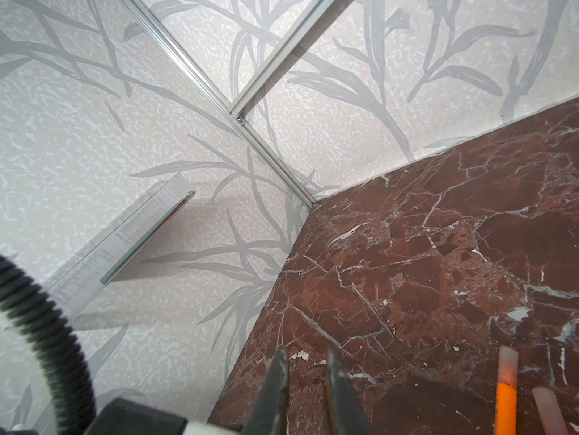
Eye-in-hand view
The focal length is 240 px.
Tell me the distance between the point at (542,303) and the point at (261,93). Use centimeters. 72.1 centimeters
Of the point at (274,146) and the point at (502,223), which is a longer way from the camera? the point at (274,146)
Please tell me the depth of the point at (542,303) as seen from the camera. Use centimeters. 25.5 centimeters
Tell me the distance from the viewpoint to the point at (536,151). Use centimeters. 37.5 centimeters
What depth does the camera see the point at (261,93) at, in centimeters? 71.3 centimeters
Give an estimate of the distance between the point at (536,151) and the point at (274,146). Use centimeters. 65.6 centimeters
